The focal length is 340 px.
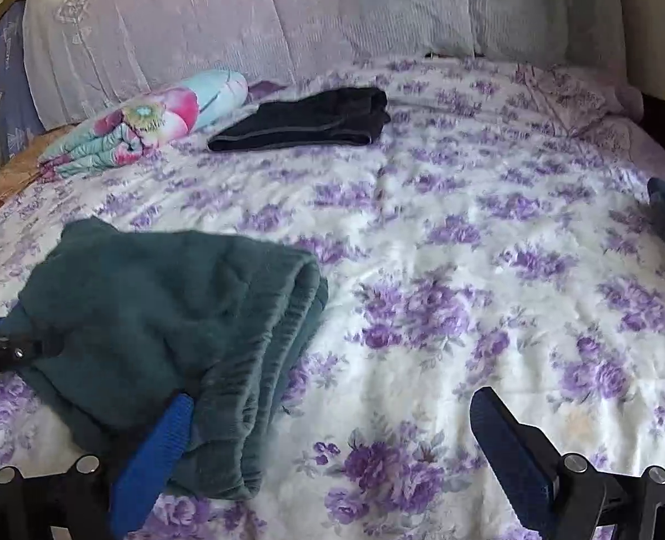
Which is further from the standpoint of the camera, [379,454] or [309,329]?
[309,329]

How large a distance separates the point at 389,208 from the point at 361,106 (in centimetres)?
27.9

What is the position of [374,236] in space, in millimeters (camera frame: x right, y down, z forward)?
(31, -25, 254)

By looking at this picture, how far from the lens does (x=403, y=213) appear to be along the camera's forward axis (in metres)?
0.285

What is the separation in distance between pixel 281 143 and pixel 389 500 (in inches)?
19.11

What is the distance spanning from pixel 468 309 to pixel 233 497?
153 mm

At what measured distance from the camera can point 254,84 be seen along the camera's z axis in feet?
2.741

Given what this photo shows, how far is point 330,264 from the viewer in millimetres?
227

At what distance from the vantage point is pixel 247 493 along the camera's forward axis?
10.3 centimetres

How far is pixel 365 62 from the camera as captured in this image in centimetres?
69.3

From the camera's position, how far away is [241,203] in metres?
0.325

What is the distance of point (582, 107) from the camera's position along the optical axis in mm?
521

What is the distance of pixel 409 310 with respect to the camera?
189mm

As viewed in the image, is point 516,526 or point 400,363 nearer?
point 516,526

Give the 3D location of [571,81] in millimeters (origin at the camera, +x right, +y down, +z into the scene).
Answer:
(523, -431, 532)

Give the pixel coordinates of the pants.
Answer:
(166, 318)

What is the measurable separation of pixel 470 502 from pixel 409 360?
76mm
